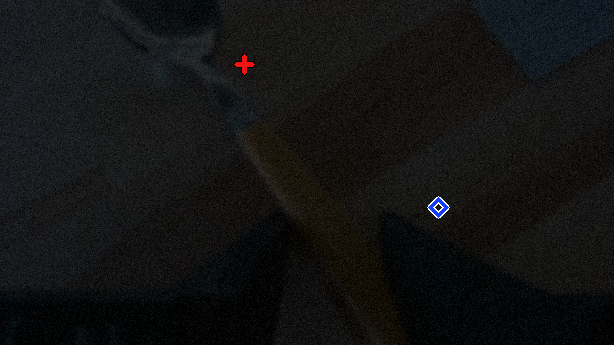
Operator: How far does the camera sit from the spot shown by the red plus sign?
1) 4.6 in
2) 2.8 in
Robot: 1) 4.6 in
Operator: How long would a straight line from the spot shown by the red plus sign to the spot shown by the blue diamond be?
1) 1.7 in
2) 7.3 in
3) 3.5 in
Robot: 3) 3.5 in
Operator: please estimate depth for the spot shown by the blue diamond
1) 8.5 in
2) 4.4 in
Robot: 2) 4.4 in
